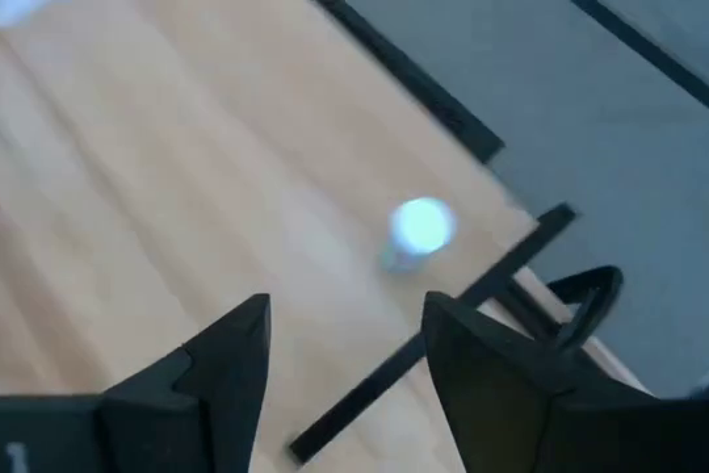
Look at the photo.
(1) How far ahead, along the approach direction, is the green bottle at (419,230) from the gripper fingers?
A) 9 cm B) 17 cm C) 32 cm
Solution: A)
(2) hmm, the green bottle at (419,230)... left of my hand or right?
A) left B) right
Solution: B)
